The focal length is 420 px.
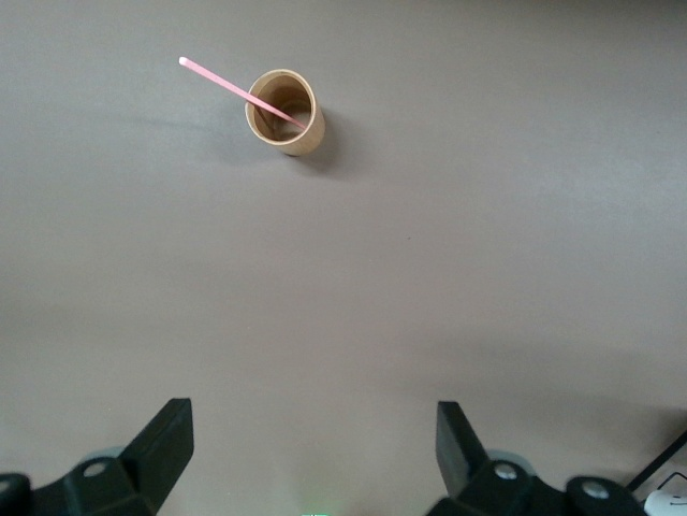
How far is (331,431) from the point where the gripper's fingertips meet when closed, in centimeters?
53.0

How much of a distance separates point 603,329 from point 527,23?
449 millimetres

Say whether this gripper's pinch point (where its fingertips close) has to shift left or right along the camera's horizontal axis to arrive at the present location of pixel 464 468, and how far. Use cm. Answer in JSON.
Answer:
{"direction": "right", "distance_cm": 4.3}

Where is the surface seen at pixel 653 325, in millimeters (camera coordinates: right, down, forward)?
(455, 97, 609)

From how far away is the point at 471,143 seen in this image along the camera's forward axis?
581 millimetres

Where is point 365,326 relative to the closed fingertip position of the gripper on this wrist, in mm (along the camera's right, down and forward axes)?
(40, 40, 460)

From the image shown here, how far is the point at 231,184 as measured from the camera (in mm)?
601

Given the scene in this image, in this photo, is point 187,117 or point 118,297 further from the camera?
point 118,297

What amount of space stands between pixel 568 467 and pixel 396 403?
0.290m

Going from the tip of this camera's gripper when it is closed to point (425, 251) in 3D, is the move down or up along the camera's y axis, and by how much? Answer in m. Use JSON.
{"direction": "up", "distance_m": 0.072}

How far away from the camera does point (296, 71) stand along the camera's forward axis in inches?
22.66

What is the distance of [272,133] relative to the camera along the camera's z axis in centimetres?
55.5

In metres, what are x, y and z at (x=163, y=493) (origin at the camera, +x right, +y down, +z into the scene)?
(-0.055, 0.071, 0.125)

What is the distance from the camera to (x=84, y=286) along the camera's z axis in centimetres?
63.0

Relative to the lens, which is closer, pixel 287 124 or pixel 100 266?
pixel 287 124

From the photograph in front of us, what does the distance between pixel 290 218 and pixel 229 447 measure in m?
0.379

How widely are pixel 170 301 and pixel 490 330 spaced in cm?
48.4

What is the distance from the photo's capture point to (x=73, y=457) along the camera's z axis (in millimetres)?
672

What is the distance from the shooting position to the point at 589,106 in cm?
56.9

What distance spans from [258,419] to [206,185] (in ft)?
1.209

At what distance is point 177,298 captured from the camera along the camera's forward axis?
62.8 cm

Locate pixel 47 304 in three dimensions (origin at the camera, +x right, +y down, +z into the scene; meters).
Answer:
(-0.461, 0.070, 0.636)

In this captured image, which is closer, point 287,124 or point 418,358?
point 287,124

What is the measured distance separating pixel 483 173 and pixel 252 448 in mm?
550

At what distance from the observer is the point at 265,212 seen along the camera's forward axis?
0.605 m
